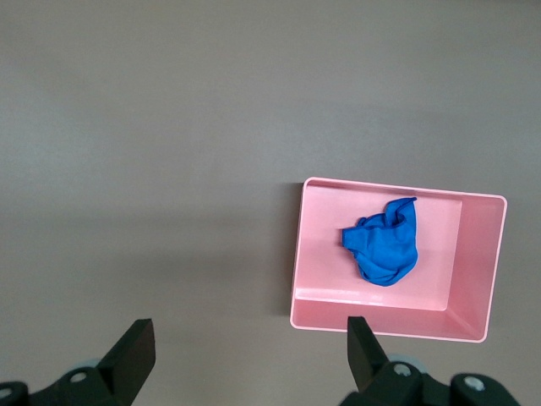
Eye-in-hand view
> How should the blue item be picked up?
Pinch a raised fold from above and lift it gently clear of the sides.
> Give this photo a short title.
Crumpled Blue Fabric in a Pink Tray.
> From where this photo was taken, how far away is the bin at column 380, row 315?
58.6 cm
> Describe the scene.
A crumpled blue cloth-like item lies inside a pink rectangular container on a plain grey surface. Two black gripper fingers reach in from the bottom edge of the view.
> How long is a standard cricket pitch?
A standard cricket pitch is 22 yards long, or about 20 metres.
